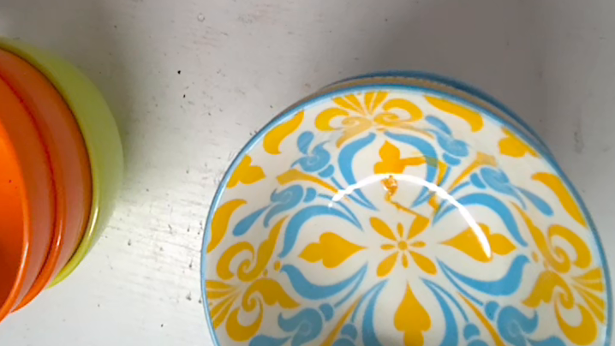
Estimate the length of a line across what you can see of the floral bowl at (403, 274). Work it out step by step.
Actual span ≈ 12.0 cm
Opposite edges: (203, 296), (606, 267)
Span in the image = √((606 - 203)² + (296 - 267)²) = 404 px
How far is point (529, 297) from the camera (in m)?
0.19
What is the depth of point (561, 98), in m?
0.23
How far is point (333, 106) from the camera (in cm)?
17.3
